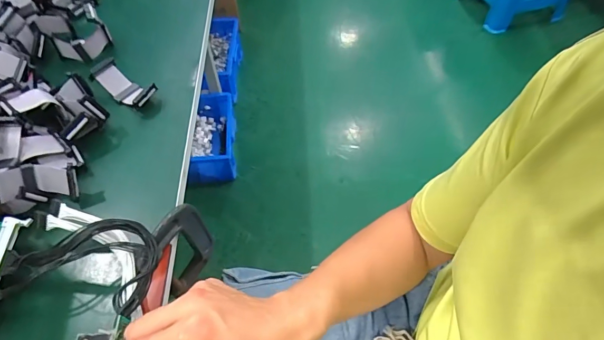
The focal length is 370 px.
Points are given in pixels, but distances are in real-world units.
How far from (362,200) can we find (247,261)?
45.0 centimetres

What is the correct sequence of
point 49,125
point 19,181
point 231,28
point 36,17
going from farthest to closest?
1. point 231,28
2. point 36,17
3. point 49,125
4. point 19,181

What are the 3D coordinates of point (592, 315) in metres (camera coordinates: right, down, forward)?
(0.167, 0.084, 0.219)

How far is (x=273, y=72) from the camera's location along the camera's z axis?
5.669 ft

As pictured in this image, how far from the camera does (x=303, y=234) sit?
49.42 inches

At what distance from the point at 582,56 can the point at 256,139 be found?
1191 mm

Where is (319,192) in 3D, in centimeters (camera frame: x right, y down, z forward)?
(6.1, 8.0, 131.8)

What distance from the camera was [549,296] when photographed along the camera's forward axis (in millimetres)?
248

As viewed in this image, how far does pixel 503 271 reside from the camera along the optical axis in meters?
0.286

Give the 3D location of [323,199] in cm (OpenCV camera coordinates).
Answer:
(7.4, 10.5, 130.5)

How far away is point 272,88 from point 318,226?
67.8cm

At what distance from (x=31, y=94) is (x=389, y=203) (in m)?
1.127

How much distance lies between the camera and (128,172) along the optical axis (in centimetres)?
48.4

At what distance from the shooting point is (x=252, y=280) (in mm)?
524

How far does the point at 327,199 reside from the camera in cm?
130.5

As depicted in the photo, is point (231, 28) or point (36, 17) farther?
point (231, 28)

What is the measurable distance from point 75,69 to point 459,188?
1.908 ft

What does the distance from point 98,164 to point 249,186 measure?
0.867m

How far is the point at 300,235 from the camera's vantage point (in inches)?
49.35

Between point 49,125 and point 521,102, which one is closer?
point 521,102

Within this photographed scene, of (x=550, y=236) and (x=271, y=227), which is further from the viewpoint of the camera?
(x=271, y=227)

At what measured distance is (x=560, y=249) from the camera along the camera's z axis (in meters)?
0.244

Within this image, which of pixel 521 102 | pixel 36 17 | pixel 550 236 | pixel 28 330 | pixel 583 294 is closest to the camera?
pixel 583 294
